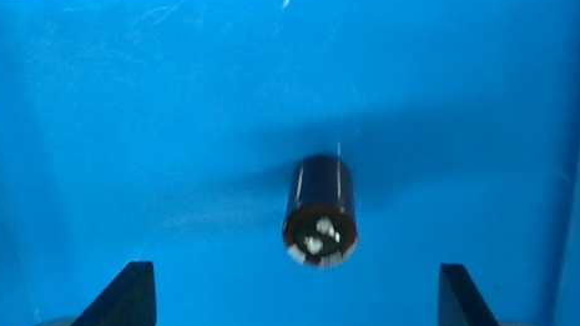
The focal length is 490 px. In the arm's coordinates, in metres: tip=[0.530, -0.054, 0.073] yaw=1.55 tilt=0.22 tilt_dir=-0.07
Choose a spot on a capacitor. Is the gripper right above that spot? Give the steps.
Capacitor: pixel (322, 227)
Where the gripper would land: (301, 240)
Offset right in the picture ≈ 0.009 m
Offset up in the picture ≈ 0.006 m
Picture right, in the arm's axes = (cos(yaw), sin(yaw)) = (cos(1.55), sin(1.55)) = (0.021, 1.000)
Picture up, in the arm's axes = (-sin(yaw), cos(yaw)) = (-1.000, 0.021)
Move = offset right * picture right + offset up * picture up = 0.009 * (0.021, 1.000) + 0.006 * (-1.000, 0.021) = (-0.006, 0.009) m
Target = tip + move = (0.530, -0.054) + (-0.006, 0.009) = (0.524, -0.045) m
Length of the move = sqrt((-0.006)^2 + 0.009^2) = 0.011 m
Lined up (within 0.02 m)? 0.011 < 0.02, so yes
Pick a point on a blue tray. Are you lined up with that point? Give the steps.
Blue tray: pixel (112, 51)
Where the gripper would land: (301, 240)
Offset right in the picture ≈ -0.084 m
Offset up in the picture ≈ 0.069 m
Picture right, in the arm's axes = (cos(yaw), sin(yaw)) = (cos(1.55), sin(1.55)) = (0.021, 1.000)
Picture up, in the arm's axes = (-sin(yaw), cos(yaw)) = (-1.000, 0.021)
Move = offset right * picture right + offset up * picture up = -0.084 * (0.021, 1.000) + 0.069 * (-1.000, 0.021) = (-0.071, -0.083) m
Target = tip + move = (0.530, -0.054) + (-0.071, -0.083) = (0.459, -0.137) m
Length of the move = sqrt((-0.071)^2 + (-0.083)^2) = 0.109 m
Lined up (within 0.02 m)? 0.109 >= 0.02, so no
